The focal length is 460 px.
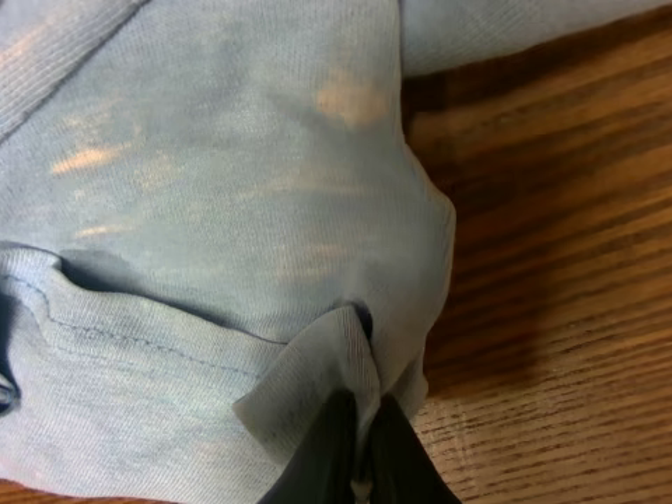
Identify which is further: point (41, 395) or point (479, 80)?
point (41, 395)

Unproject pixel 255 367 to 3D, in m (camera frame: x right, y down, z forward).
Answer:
(-0.017, 0.025, 0.101)

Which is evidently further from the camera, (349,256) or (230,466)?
(230,466)

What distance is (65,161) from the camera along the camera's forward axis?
9.4 cm

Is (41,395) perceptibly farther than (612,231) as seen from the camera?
Yes

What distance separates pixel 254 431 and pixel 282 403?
0.012 metres

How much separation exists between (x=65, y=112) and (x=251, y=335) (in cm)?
5.8

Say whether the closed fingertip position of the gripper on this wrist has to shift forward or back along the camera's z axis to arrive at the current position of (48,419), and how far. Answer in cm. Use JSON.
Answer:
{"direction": "forward", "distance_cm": 2.0}

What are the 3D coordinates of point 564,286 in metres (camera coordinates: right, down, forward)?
(0.046, 0.007, 0.089)

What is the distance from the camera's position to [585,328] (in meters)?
0.091

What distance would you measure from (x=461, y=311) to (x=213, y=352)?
0.054m

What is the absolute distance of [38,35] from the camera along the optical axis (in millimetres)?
87

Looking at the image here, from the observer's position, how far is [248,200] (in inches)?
3.55

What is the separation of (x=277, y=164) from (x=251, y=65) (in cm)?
1.8

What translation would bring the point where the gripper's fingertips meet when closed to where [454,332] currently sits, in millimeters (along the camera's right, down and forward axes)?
(20, -17, 1)

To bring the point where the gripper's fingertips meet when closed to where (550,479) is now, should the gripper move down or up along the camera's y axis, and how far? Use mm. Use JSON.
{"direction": "down", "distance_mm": 18}

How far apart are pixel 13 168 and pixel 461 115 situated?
92mm

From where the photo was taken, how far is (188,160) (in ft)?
0.295

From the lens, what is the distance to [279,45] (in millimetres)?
80

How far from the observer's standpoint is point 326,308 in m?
0.094

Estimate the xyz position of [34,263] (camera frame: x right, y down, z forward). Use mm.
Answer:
(-66, 3, 103)

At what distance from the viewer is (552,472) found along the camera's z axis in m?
0.100

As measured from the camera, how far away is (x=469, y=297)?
9.3 cm

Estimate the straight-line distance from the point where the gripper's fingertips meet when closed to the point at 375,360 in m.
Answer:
0.014

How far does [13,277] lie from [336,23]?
8.9cm
